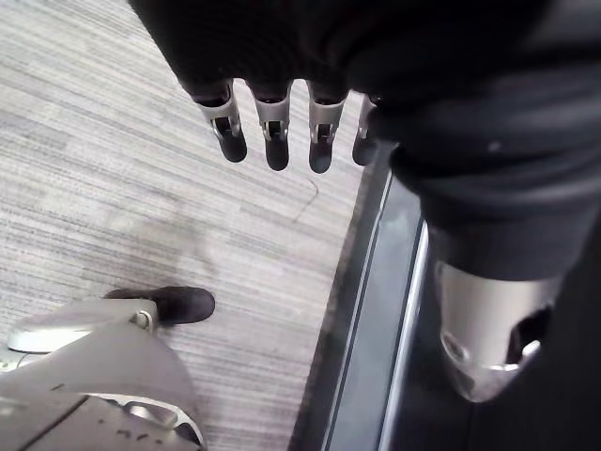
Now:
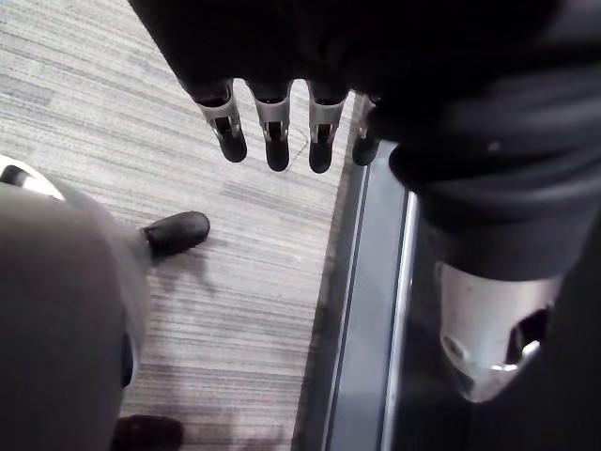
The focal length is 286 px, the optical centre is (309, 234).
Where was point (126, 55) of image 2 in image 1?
[145, 101]
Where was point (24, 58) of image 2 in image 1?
[43, 101]
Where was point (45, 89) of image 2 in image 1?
[62, 133]
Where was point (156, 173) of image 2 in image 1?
[164, 220]
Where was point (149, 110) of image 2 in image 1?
[163, 157]
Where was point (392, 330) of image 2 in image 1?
[388, 403]
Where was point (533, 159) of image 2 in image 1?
on the gripper
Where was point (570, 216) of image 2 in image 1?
on the gripper
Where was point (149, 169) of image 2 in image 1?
[158, 217]
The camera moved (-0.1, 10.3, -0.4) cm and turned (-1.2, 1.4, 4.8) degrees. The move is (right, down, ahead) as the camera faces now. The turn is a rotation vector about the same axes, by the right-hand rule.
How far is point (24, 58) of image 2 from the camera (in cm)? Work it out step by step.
Match in image 1: (43, 101)
Lens distortion: too large to triangulate
Depth ≈ 49.4 cm
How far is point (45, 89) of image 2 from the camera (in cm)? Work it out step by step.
Match in image 1: (62, 133)
Lens distortion: small
With the camera's turn undone = (62, 133) rotated by (1.2, -1.4, -4.8) degrees = (40, 146)
Disparity in y = 146 − 89 = 57 px
Pixels from centre = 146 − 234 = -88 px
Depth = (focal length × move down − pixels from centre × move ahead) / disparity = (286 × 10.3 − (-88) × (-0.4)) / 57 = (2945.8 − 35.2) / 57 = 2910.6 / 57 = 51.1 cm
